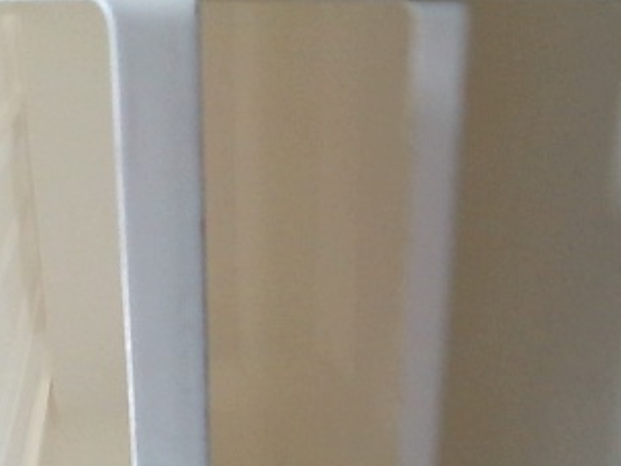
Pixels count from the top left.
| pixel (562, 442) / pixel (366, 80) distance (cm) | 13.0 |
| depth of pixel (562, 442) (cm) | 25.7 |
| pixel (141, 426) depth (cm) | 12.2 |
